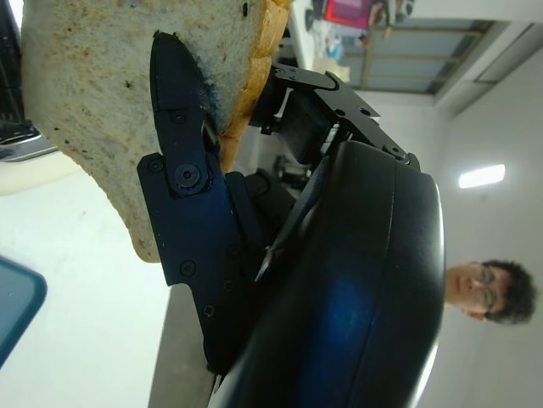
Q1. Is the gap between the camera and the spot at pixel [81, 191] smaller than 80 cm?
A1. Yes

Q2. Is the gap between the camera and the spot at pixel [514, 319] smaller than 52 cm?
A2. No

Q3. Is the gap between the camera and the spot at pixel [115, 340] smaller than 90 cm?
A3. Yes

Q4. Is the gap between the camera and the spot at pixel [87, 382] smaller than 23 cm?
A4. No

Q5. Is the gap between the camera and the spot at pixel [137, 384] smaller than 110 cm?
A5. Yes

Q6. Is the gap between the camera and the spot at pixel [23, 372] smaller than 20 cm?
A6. No

